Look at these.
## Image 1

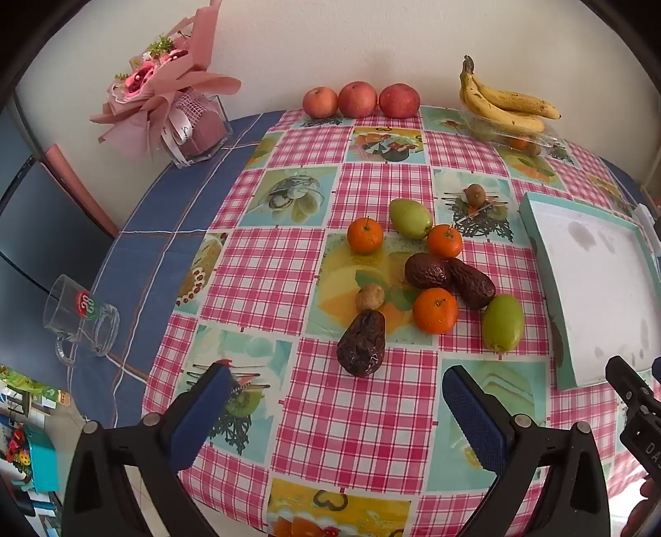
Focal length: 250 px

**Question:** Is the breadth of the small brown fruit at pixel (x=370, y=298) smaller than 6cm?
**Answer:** Yes.

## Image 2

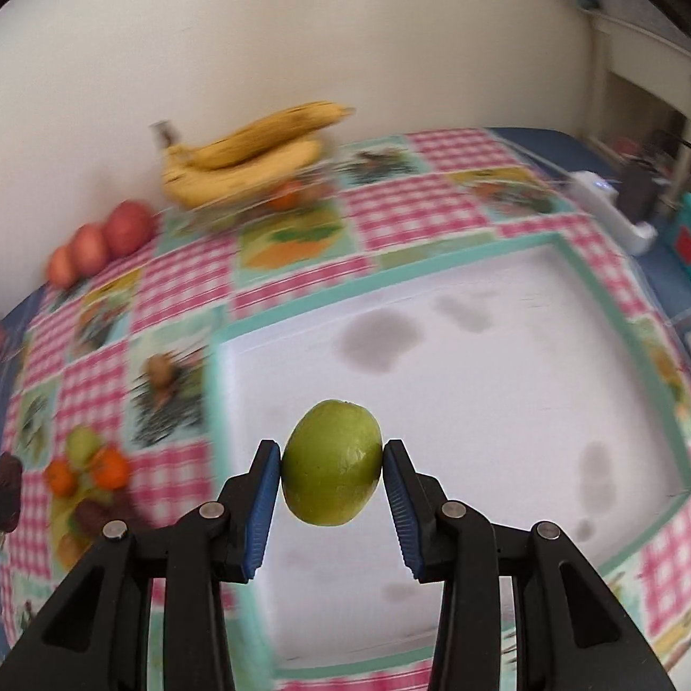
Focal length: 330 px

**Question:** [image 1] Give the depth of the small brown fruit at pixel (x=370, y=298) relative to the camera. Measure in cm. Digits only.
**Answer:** 20.8

